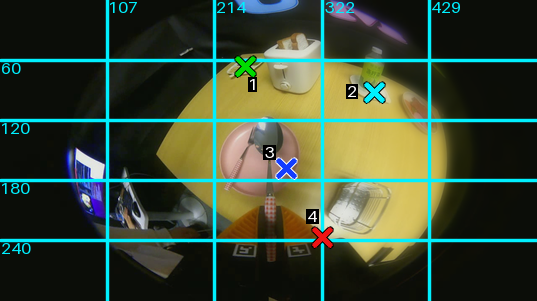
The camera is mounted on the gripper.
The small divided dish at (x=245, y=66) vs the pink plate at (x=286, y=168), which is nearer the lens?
the pink plate
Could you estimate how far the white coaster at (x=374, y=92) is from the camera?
31.1 cm
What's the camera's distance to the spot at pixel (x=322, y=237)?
7.7 cm
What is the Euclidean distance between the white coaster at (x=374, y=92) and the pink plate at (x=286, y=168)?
40.6 cm
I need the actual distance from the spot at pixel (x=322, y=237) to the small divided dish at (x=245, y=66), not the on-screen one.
70.7 cm
